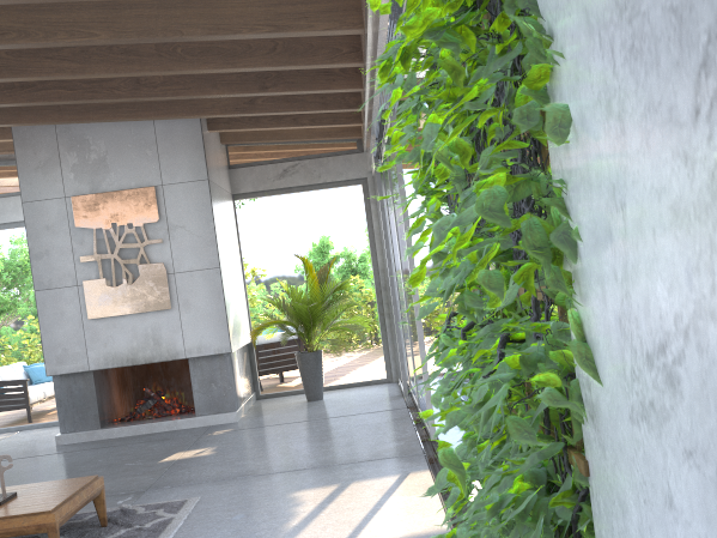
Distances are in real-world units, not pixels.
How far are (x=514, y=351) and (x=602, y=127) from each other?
43 centimetres

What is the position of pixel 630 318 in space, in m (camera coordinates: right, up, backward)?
(0.26, -0.05, -1.02)

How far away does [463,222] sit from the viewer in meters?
1.29

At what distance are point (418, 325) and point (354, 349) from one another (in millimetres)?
5235

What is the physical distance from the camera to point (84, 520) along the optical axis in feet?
23.5

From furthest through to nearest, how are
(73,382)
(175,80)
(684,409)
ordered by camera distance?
(73,382) → (175,80) → (684,409)

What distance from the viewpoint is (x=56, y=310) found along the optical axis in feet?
38.4

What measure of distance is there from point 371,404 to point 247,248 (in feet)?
10.5

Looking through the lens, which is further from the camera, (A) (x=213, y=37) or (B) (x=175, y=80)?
(B) (x=175, y=80)

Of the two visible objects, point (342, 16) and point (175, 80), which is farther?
point (175, 80)

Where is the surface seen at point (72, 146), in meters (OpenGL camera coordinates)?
(-3.11, 1.32, -11.72)

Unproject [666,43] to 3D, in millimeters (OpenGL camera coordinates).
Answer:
(234, 171, -812)

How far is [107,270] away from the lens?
11675mm

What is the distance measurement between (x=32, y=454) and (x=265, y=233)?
4.23 meters

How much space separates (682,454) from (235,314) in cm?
1168

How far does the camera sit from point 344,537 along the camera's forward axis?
228 inches

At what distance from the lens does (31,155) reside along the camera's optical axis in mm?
11718

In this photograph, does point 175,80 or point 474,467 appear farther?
point 175,80

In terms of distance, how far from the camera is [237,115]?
1118 cm

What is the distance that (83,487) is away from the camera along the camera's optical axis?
257 inches

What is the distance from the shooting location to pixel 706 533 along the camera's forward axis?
2.79 ft

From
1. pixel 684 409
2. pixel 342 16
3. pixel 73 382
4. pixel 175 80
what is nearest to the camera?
pixel 684 409

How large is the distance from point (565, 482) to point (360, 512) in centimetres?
509
